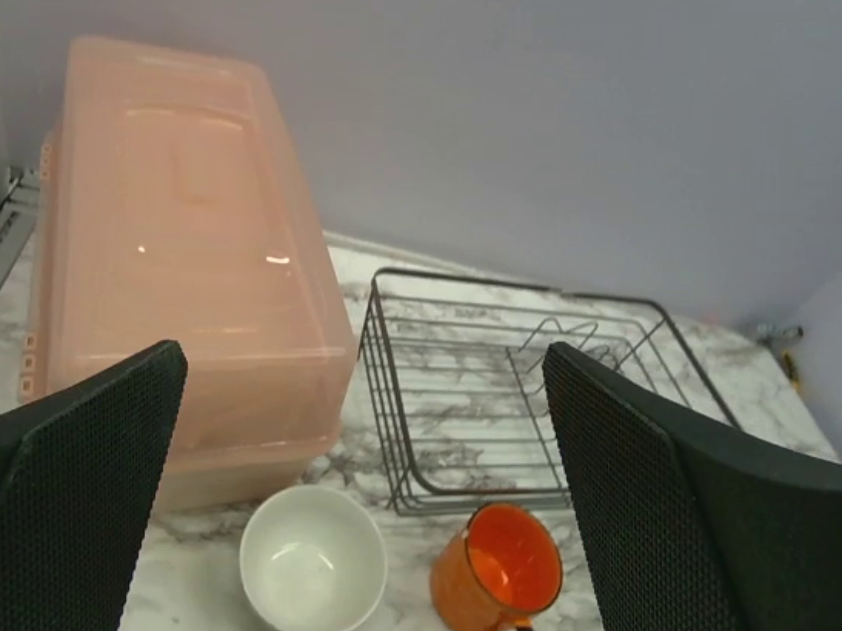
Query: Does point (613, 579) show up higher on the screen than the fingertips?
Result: no
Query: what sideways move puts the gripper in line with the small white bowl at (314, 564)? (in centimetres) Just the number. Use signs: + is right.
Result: -5.7
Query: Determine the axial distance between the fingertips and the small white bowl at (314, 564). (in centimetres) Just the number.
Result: 6.0
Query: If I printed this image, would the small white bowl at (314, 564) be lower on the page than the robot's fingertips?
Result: yes
